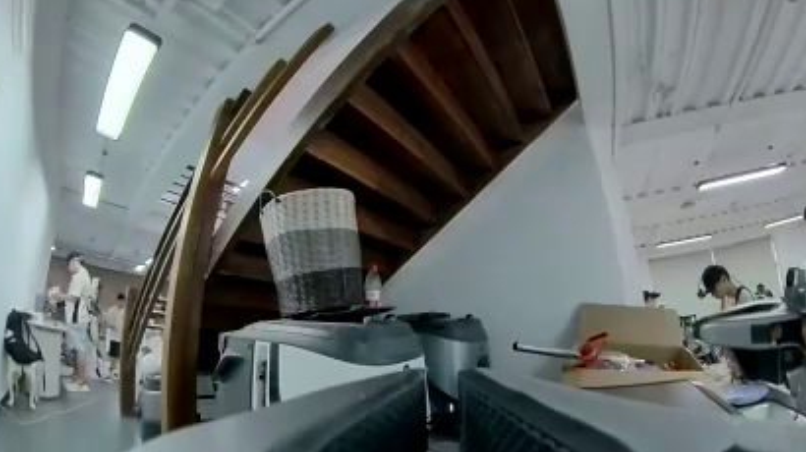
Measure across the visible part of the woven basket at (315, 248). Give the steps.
True size ≈ 33.0 cm
Edges: (268, 257), (358, 245)
Size in the image = √((358 - 268)² + (257 - 245)²) = 91 px
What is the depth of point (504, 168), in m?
2.077
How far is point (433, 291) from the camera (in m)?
2.139
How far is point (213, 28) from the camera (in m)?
1.257
